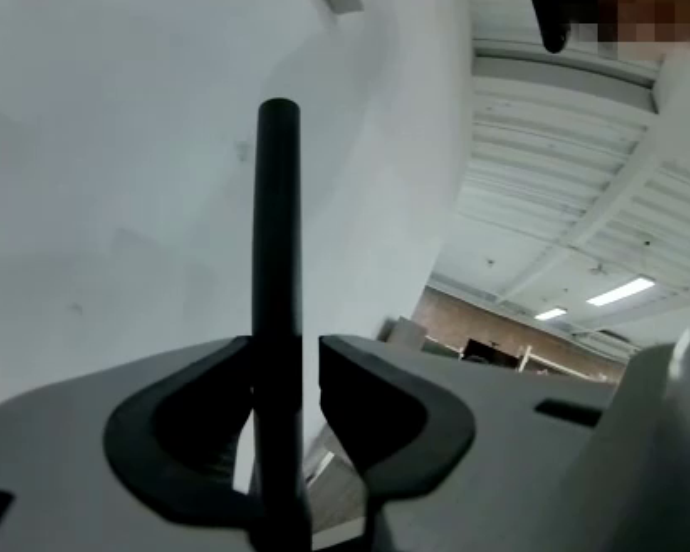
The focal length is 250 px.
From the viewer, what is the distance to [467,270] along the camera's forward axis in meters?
5.332

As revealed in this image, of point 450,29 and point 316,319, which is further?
point 450,29

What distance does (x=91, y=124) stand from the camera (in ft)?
0.297

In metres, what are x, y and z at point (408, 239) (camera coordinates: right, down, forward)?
(0.233, -0.129, 0.923)

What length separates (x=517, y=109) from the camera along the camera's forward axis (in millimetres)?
1488

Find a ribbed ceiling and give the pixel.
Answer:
[561,161]

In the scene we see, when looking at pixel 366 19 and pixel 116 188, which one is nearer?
pixel 116 188

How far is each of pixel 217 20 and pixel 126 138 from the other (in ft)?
0.410

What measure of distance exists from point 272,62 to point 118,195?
7.52 inches

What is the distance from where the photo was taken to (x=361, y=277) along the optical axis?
63.2 centimetres

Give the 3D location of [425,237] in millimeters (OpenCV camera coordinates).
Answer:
(399, -180, 1244)

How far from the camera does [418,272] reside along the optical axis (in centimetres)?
145.7

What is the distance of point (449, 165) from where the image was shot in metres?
1.231

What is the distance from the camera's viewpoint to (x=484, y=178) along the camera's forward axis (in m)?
2.454

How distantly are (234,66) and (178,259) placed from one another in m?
0.182

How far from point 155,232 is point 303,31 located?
10.34 inches

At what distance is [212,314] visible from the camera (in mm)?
257

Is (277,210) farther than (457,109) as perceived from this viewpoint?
No
